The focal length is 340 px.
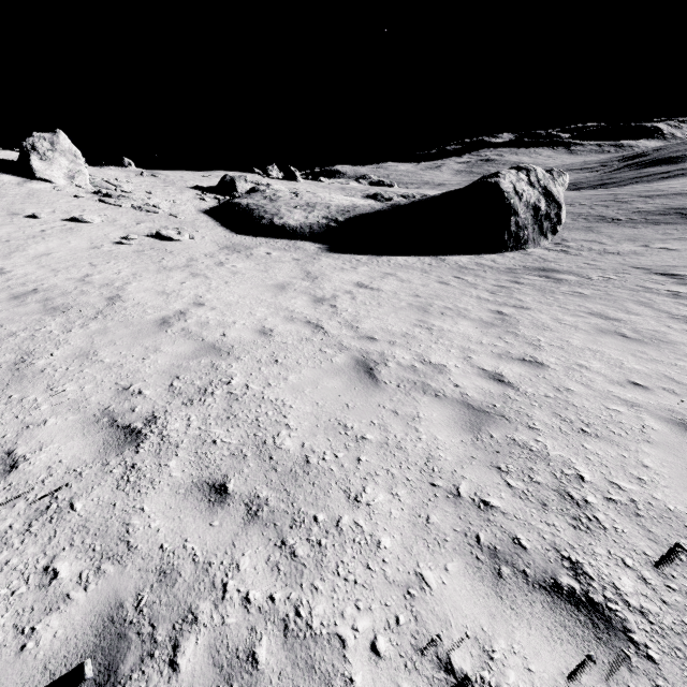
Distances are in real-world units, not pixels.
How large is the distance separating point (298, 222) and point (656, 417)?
20.1 metres

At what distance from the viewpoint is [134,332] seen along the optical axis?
20.2 ft

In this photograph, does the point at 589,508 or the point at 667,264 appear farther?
the point at 667,264

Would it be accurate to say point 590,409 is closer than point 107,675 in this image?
No

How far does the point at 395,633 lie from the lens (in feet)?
6.78

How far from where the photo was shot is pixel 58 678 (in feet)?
5.99

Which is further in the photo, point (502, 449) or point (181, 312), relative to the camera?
point (181, 312)

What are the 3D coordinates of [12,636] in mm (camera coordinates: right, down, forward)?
(-1921, 1696, 1992)

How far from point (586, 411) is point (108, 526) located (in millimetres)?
5211

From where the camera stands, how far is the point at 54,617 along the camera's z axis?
6.83 feet

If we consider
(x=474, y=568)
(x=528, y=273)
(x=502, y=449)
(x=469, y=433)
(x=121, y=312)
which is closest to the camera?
(x=474, y=568)

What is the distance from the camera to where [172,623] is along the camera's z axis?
208 cm

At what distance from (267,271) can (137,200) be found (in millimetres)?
15556

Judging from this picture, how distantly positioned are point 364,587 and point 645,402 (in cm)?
466

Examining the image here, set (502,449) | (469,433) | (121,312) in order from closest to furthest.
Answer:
1. (502,449)
2. (469,433)
3. (121,312)

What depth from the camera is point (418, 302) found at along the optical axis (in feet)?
31.0

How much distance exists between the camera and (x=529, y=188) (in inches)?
890

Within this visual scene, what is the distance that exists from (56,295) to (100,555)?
782 centimetres

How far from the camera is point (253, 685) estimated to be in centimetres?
183

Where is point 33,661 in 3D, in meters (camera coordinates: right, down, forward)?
(-1.70, 1.75, 1.89)

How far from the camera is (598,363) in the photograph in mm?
5832

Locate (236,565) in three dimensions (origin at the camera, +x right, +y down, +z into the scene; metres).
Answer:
(-0.75, 1.56, 2.41)

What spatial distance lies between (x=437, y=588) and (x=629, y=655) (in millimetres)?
1059
